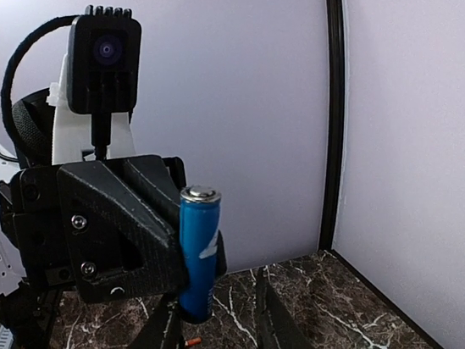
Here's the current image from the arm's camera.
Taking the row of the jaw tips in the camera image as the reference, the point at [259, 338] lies below it.
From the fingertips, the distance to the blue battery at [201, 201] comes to 5 cm.
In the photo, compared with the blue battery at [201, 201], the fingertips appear lower.
